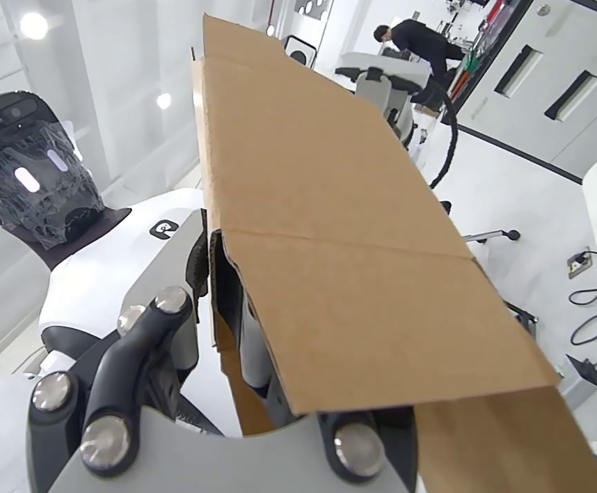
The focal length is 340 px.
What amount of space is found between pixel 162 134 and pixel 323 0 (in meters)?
4.596

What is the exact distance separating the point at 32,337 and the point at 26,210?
5.947 meters

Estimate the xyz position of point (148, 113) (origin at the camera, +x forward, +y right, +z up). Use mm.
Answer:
(4962, -2468, 2137)

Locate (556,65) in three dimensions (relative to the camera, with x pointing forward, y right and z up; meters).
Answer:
(0.762, 0.564, 0.392)

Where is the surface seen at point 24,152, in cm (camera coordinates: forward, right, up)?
(37.4, -36.2, 12.2)

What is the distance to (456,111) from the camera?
0.939 metres

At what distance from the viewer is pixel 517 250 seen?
2.019 m

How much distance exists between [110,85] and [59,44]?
33.23 inches

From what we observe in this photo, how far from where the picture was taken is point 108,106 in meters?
4.369

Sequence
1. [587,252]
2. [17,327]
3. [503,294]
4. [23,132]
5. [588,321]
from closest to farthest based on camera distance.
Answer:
[23,132]
[588,321]
[587,252]
[503,294]
[17,327]

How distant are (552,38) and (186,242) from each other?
3.128ft

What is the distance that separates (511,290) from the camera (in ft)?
6.268

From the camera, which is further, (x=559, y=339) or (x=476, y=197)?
(x=476, y=197)

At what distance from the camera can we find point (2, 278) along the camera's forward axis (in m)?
4.233

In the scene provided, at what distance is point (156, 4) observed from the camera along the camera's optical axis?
4429 mm

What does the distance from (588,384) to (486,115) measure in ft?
3.155

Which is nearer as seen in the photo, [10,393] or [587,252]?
[10,393]

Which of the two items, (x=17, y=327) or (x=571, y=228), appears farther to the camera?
(x=17, y=327)

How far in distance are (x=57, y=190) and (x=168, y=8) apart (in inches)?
229.65

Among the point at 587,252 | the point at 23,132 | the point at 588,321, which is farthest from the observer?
the point at 587,252

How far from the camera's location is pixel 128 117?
465.7 cm

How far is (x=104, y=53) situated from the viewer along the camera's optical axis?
4076mm

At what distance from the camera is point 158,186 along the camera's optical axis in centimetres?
521.8
